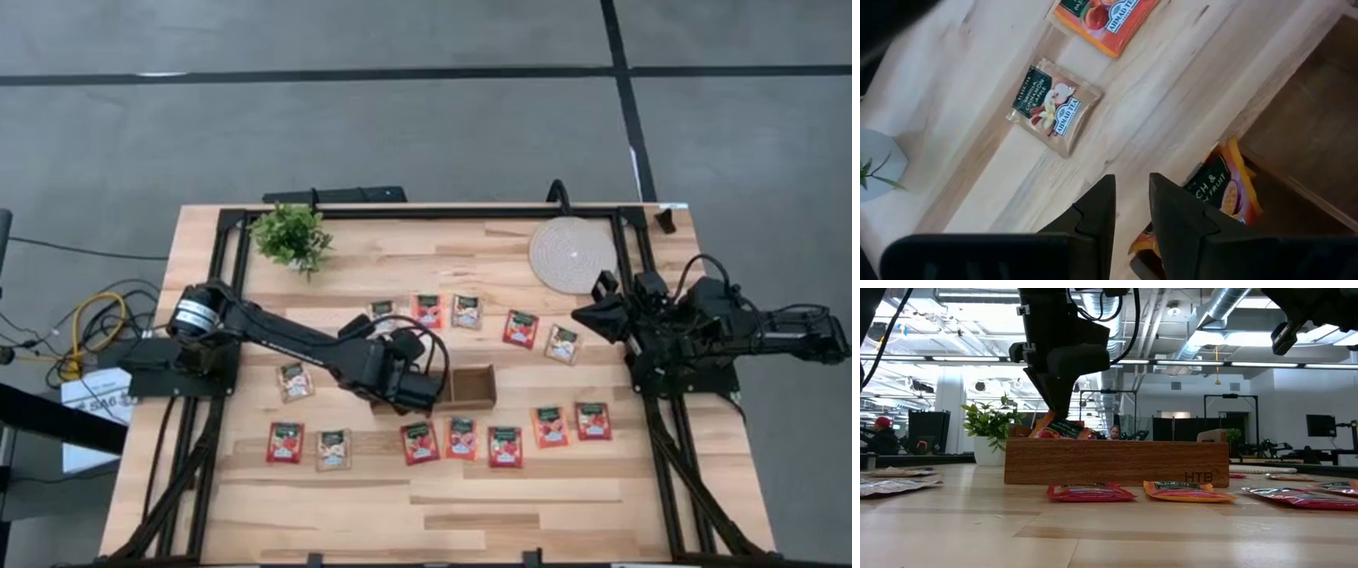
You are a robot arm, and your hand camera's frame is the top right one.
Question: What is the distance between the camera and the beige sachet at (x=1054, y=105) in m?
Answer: About 0.219 meters.

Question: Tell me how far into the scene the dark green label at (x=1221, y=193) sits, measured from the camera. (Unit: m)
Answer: About 0.118 meters.

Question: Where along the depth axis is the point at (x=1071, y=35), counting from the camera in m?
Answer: About 0.220 meters.

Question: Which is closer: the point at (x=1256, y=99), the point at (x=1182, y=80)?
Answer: The point at (x=1256, y=99).

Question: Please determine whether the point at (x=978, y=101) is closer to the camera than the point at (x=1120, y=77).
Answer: No.

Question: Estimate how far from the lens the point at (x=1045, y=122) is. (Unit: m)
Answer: About 0.222 meters.

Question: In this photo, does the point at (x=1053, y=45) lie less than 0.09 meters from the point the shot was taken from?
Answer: No.

